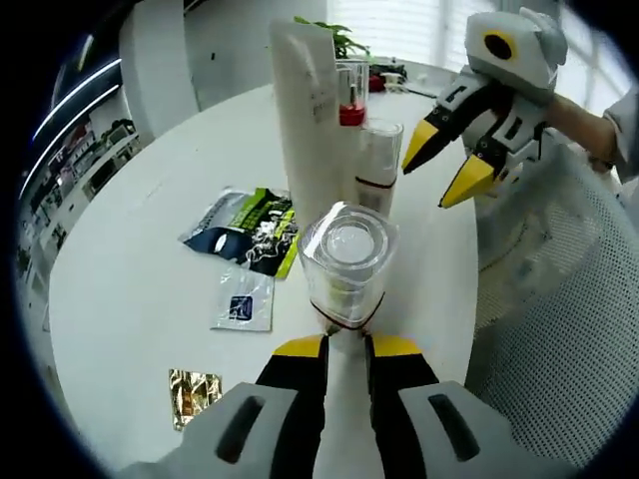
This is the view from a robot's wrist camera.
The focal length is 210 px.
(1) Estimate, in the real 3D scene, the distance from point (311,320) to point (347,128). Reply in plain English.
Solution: Around 150 mm, point to point.
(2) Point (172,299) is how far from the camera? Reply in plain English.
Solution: I'd estimate 170 mm.
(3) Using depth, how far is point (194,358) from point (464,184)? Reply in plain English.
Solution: It comes to 265 mm.
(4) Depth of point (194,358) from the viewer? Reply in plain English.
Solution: Somewhere near 137 mm.
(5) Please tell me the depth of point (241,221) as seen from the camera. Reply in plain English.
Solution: Looks like 233 mm.
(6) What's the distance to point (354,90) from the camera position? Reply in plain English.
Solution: Its depth is about 118 mm.
